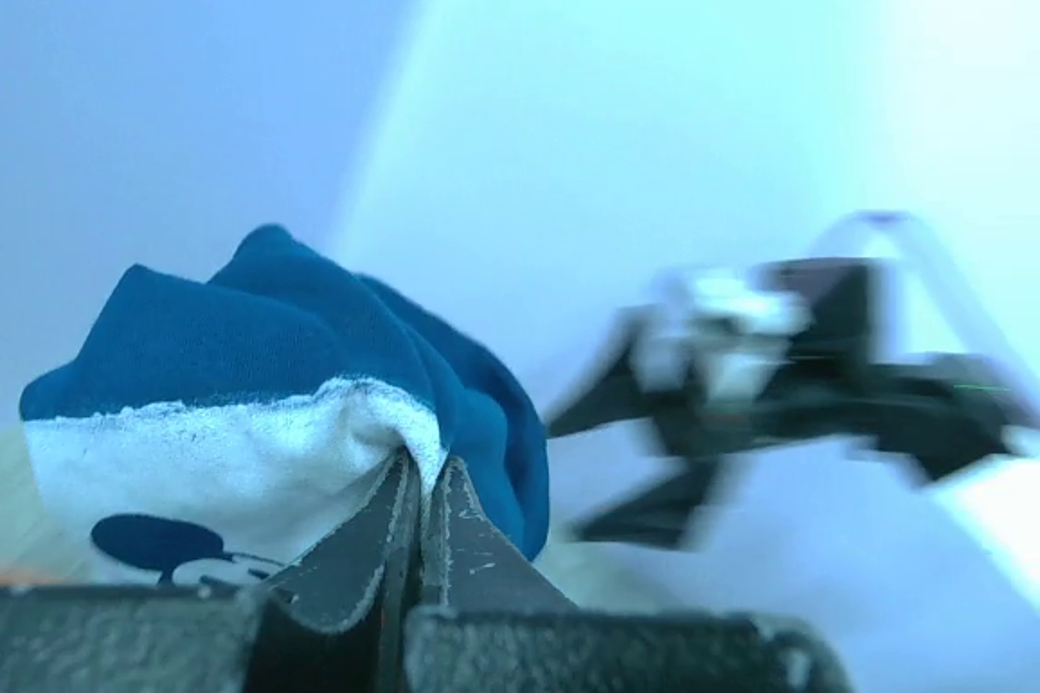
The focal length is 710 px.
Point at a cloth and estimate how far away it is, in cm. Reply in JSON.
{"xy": [225, 416], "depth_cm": 13.1}
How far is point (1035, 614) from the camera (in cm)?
69.1
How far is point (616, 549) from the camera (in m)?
0.91
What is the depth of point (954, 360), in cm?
43.3
